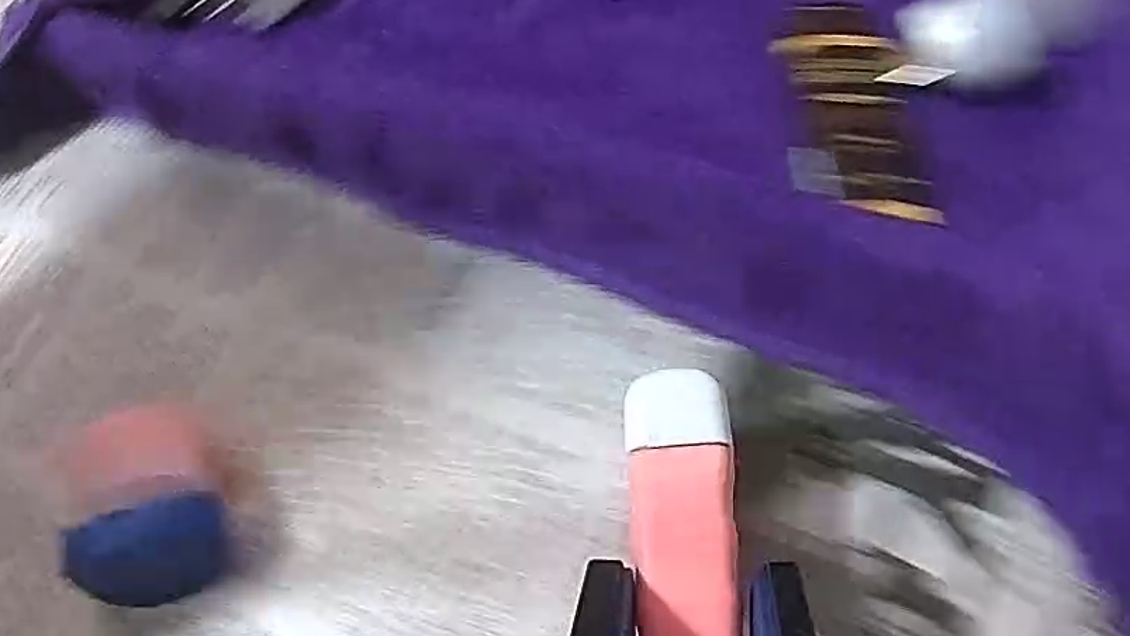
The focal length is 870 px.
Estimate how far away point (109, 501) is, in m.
0.14
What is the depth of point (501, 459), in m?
0.16
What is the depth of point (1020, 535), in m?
0.15
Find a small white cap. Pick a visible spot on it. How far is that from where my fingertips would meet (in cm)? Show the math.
Where the fingertips would meet: pixel (698, 606), depth ≈ 12.9 cm
Small white cap: pixel (670, 404), depth ≈ 13.0 cm
Forward = object depth - fingertip depth = 13.0 - 12.9 = 0.1 cm
Right of the fingertips ≈ -0.4 cm
Down from the fingertips ≈ -3.1 cm
Total distance = √(forward² + right² + down²) = √(0.1² + (-0.4)² + (-3.1)²) = 3.1 cm
